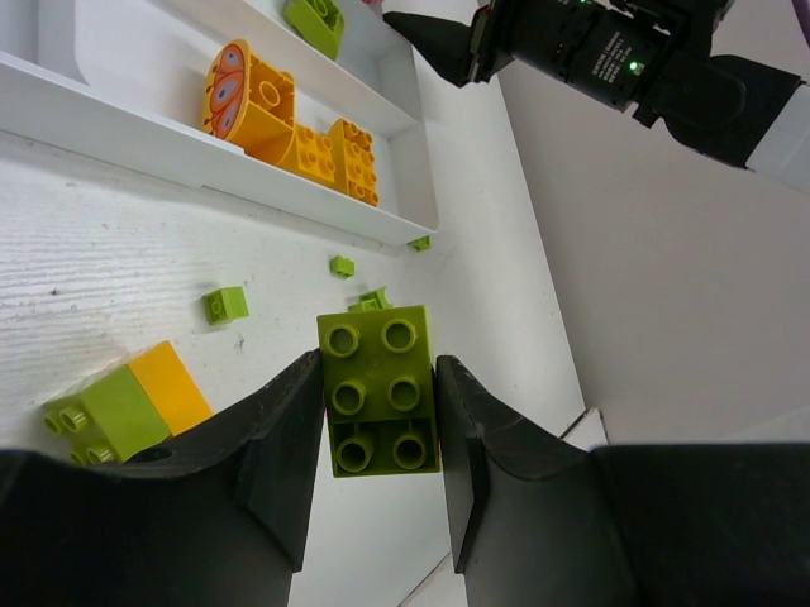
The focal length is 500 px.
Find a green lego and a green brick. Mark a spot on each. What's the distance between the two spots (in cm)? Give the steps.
Green lego: pixel (377, 373), depth ~ 14.1 cm
Green brick: pixel (108, 420), depth ~ 17.2 cm
Gap in the image plane ~ 9.8 cm
Depth gap = 17.2 - 14.1 = 3.1 cm
Total distance = sqrt(gap in the image plane**2 + depth gap**2) = sqrt(9.8**2 + 3.1**2) = 10.3 cm
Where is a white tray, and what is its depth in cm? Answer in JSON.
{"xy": [142, 56], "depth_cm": 24.5}
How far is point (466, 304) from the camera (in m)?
0.481
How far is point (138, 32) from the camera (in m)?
0.247
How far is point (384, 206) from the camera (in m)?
0.399
